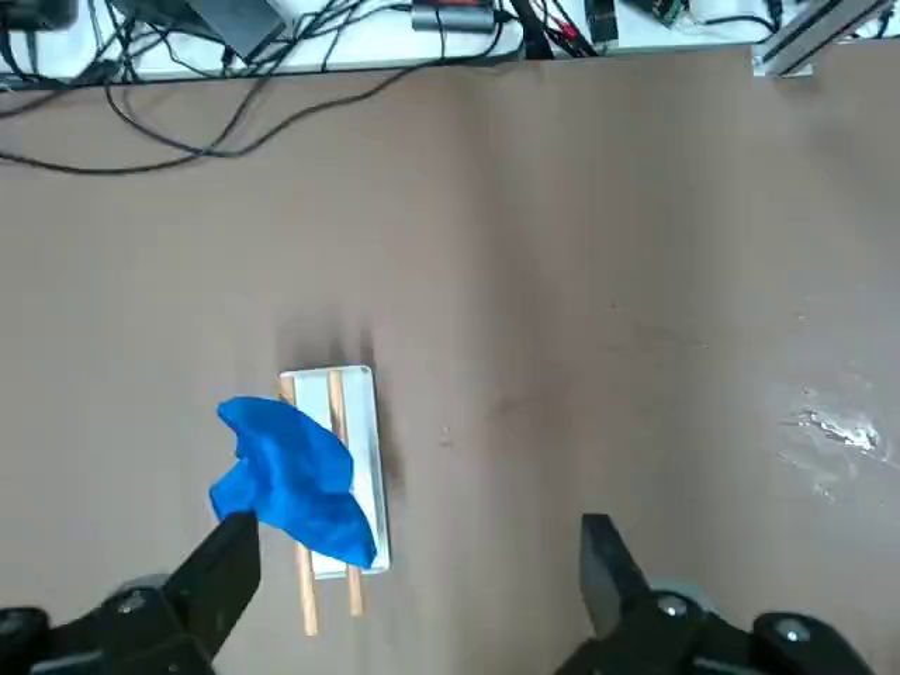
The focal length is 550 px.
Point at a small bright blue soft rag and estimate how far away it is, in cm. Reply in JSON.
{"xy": [291, 477], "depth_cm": 45.7}
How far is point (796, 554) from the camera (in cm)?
66.2
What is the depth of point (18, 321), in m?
0.615
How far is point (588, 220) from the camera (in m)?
0.649
